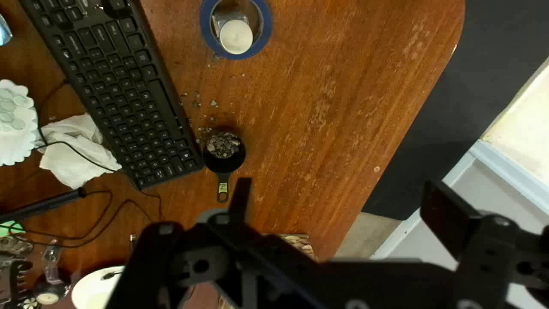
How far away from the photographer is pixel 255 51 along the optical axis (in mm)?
506

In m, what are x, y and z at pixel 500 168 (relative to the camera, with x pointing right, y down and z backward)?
(1.165, 0.067, -1.644)

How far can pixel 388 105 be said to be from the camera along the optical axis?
0.641 metres

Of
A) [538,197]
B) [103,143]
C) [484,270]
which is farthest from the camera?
[538,197]

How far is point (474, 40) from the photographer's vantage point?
1.393 metres

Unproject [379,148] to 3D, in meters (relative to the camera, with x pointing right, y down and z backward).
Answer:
(0.230, -0.016, -0.704)

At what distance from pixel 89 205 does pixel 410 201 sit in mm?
1843

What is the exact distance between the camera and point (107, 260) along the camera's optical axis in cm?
72.4

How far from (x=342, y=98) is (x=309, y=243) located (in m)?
0.408

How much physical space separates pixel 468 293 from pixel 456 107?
1.790m

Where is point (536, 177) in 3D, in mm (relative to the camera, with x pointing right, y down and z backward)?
(1238, 104, -1503)

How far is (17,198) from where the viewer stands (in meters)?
0.587

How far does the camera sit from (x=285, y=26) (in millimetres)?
513

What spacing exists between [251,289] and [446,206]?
93 millimetres

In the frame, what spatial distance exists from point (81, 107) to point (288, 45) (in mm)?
357

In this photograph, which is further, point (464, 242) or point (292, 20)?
point (292, 20)

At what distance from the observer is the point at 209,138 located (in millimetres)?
598

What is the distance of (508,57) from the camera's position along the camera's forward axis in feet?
4.849

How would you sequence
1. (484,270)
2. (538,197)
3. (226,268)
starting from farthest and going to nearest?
(538,197)
(226,268)
(484,270)

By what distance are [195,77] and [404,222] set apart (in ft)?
6.545

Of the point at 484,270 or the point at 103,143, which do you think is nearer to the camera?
the point at 484,270

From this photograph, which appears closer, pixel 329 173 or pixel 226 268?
pixel 226 268

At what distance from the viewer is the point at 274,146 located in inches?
25.39
